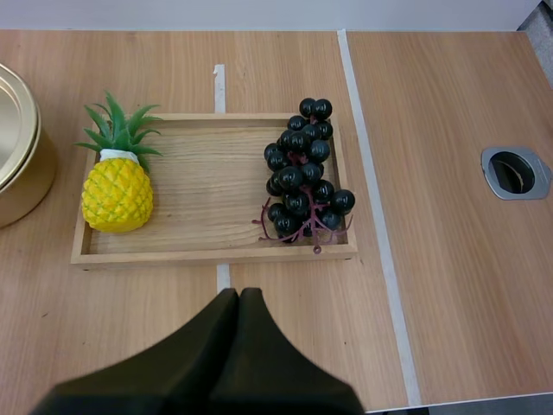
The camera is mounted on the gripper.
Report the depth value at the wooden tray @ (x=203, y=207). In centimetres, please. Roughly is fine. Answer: 34 cm
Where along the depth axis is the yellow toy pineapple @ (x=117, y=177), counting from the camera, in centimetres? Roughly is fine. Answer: 28 cm
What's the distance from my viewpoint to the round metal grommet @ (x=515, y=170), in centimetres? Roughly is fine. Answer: 39 cm
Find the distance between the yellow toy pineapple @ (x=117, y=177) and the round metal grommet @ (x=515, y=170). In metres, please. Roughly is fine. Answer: 0.43 m
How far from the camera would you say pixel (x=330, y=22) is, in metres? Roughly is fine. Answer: 0.44 m
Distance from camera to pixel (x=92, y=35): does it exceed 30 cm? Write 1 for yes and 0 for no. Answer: 1
